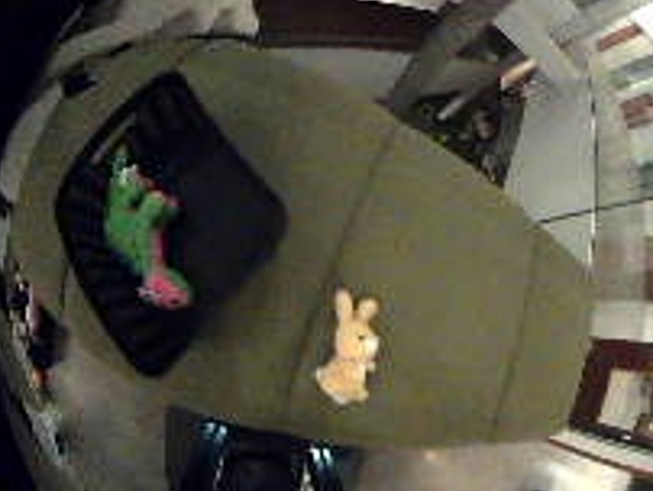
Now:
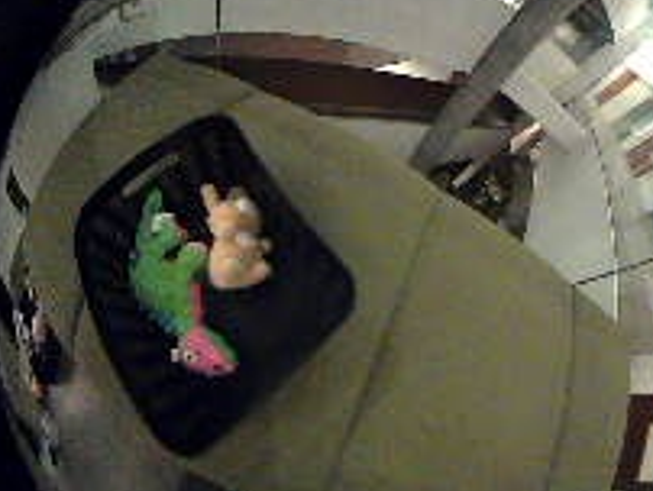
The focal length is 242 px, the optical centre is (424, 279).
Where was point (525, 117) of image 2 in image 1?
[518, 54]
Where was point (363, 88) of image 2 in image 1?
[342, 18]
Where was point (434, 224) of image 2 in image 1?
[388, 154]
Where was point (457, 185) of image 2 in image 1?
[443, 118]
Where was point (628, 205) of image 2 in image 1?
[616, 153]
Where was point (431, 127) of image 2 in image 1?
[414, 57]
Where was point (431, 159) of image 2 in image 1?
[414, 90]
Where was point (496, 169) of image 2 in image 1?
[484, 104]
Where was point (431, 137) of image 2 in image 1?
[414, 67]
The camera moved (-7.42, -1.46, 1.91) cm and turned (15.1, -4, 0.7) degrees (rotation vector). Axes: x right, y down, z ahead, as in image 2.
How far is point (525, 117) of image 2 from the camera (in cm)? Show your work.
In image 1: (518, 54)
Lens distortion: too large to triangulate
Estimated depth: about 502.6 cm
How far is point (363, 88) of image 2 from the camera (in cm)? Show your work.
In image 1: (342, 18)
Lens distortion: too large to triangulate
Estimated depth: about 387.0 cm
